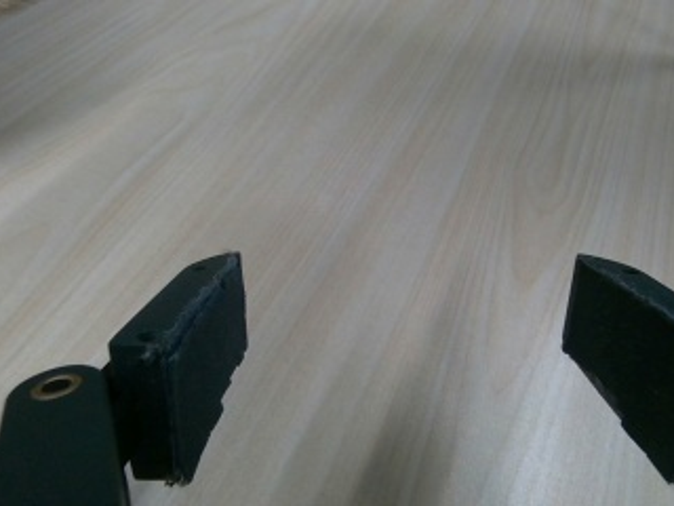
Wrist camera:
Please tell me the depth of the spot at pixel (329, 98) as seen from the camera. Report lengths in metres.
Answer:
Approximately 0.221 metres.
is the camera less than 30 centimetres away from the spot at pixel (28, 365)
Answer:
yes
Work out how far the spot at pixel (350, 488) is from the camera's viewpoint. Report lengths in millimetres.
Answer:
128 millimetres or so.
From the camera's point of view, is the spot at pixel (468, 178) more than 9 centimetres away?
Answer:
yes
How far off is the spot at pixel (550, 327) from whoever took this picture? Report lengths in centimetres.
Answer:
It's roughly 15.6 centimetres from the lens.
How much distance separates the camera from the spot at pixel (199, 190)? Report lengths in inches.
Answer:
About 7.3 inches.
